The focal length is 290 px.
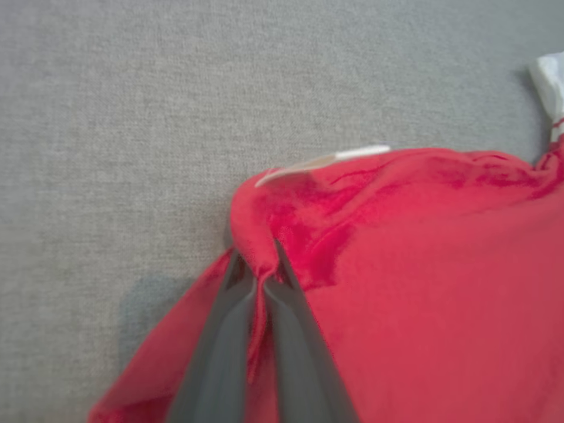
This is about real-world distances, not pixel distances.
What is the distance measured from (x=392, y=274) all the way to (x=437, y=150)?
6.5 cm

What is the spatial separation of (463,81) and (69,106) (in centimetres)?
20.4

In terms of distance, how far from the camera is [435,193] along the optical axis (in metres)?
0.14

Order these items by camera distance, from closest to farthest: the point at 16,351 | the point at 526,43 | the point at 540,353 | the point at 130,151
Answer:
the point at 16,351
the point at 130,151
the point at 540,353
the point at 526,43

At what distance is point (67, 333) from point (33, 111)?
74mm

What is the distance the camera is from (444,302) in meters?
0.12

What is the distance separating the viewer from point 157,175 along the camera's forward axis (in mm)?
98

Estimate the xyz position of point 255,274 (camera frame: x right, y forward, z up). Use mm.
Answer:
(-8, 84, -19)

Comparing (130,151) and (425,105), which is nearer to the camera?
(130,151)

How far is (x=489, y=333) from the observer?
122mm

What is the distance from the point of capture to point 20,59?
0.10 meters

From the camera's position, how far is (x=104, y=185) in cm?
9.1

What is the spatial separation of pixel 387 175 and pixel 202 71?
8.8cm

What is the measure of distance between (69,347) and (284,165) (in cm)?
9.3

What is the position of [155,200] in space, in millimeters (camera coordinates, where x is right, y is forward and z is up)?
(-43, 95, 4)

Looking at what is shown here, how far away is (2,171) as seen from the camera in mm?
82

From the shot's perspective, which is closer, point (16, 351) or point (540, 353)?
point (16, 351)

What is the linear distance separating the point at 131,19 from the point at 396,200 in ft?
0.44

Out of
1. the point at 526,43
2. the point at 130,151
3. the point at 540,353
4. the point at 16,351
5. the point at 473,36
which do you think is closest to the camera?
the point at 16,351

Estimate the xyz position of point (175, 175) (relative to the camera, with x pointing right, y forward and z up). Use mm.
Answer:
(-37, 100, 13)

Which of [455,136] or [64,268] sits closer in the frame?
[64,268]

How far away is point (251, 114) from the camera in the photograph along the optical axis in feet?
0.39

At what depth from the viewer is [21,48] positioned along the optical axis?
96mm
